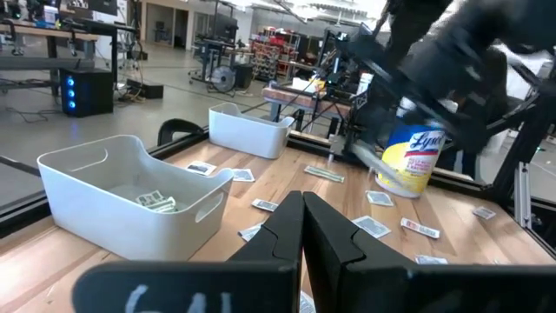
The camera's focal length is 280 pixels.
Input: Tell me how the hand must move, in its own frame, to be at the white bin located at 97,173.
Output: 264mm left, 94mm down, 261mm forward
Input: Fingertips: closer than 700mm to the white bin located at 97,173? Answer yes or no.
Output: yes
